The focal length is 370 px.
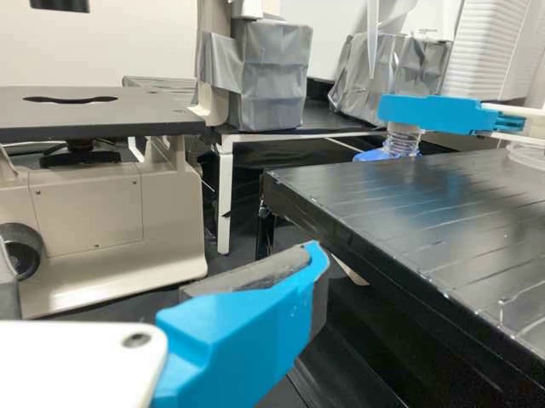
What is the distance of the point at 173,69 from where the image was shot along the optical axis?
0.89 m

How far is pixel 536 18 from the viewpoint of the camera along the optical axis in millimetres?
550

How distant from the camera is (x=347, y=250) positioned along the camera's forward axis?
0.23 metres

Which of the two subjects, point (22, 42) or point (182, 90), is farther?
point (22, 42)

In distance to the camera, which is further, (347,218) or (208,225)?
(208,225)

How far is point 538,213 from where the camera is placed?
273 millimetres

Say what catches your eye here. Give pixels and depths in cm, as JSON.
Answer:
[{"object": "raised black platform", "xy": [426, 220], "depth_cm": 24.3}]

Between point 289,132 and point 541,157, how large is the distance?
0.892ft

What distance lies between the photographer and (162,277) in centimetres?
39.7

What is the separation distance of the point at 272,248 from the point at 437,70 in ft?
1.13

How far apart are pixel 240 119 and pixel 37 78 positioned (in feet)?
2.03

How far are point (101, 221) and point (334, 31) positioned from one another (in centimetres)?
48.3

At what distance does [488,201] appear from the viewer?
11.25 inches

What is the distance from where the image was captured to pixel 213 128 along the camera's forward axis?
41.5 cm

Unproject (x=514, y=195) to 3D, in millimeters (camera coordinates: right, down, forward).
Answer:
(197, -8, 306)

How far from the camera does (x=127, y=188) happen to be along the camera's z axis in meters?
0.36

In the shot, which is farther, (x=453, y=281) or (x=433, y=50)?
(x=433, y=50)

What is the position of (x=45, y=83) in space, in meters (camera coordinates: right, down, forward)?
(-0.482, -0.257, 0.798)
